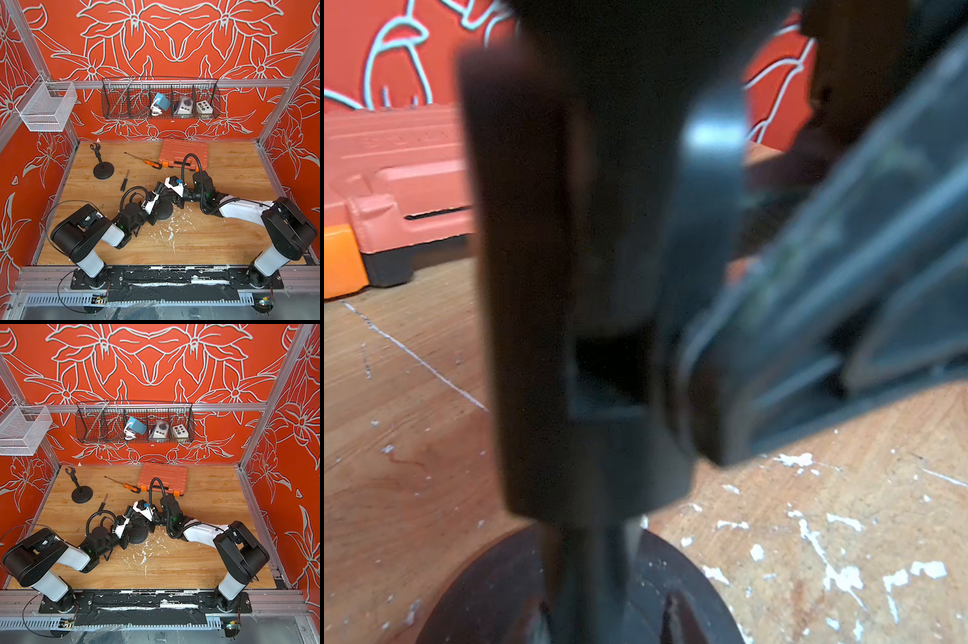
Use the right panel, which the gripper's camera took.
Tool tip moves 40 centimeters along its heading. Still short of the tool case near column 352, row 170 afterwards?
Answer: no
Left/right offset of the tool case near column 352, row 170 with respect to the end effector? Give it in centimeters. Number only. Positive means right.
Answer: -17.0
